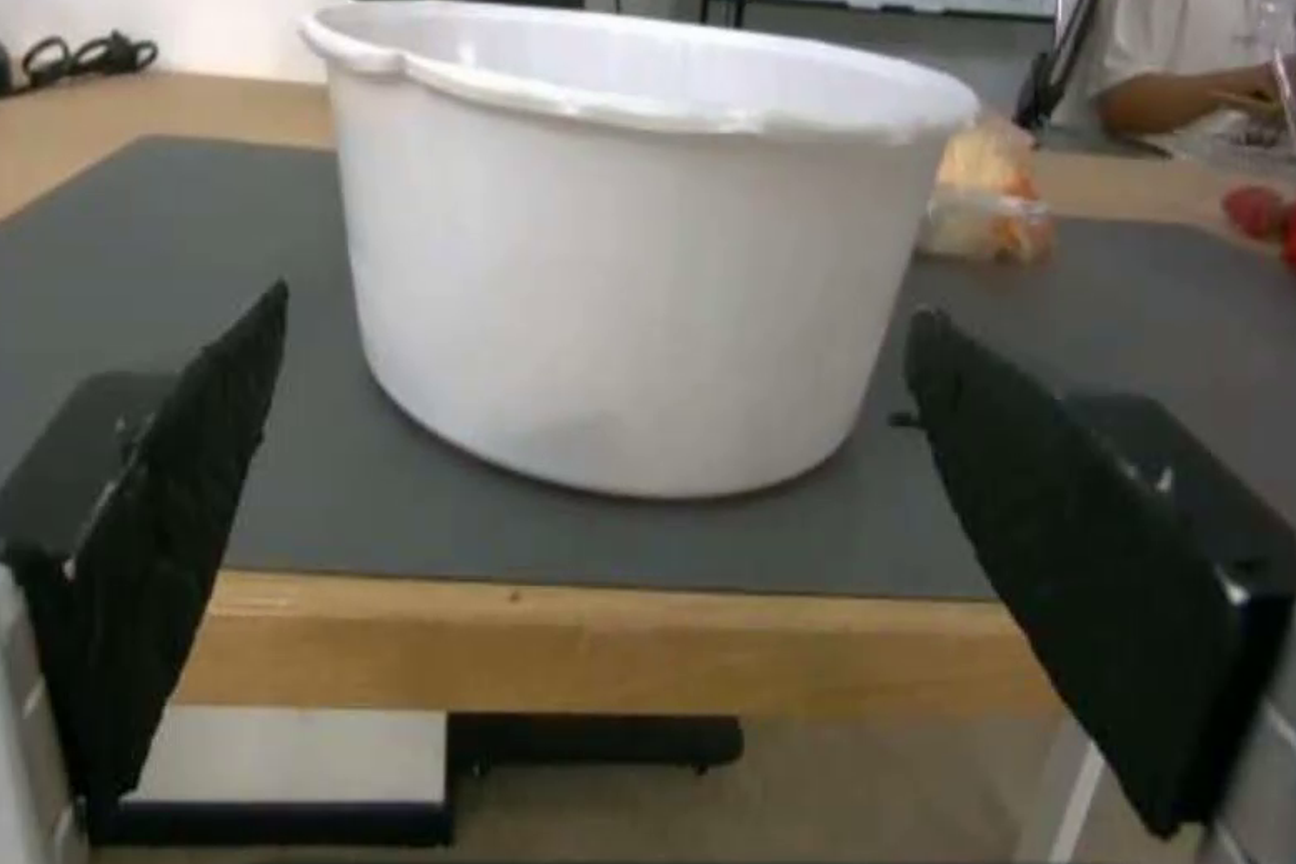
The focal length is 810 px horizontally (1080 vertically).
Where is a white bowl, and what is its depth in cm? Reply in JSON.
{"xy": [633, 230], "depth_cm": 20.8}
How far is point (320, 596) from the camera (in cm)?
20.3
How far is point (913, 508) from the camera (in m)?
0.26
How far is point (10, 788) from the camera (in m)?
0.06
